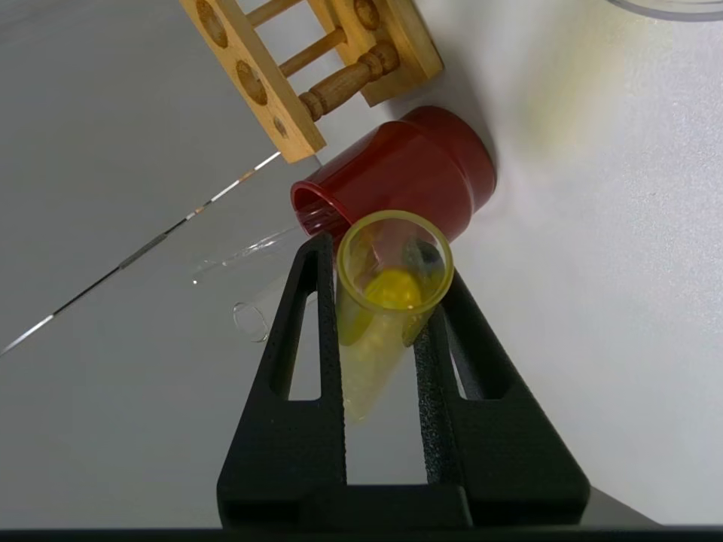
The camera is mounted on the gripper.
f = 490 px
Operator: Pixel (81, 516) nearer to the lens than pixel (338, 223)? True or false?
Robot: false
Operator: For this image, determine the depth of pixel (704, 102). Roughly is fine.
Robot: 7 inches
Operator: Figure out whether pixel (163, 345) or pixel (422, 154) is nearer the camera.
Robot: pixel (422, 154)
Operator: Estimate depth: pixel (446, 47). Roughly is fine.
Robot: 9 inches
Operator: Taking 3.7 inches as the threshold, is pixel (628, 232) beyond it from the camera? True or false?
Robot: true
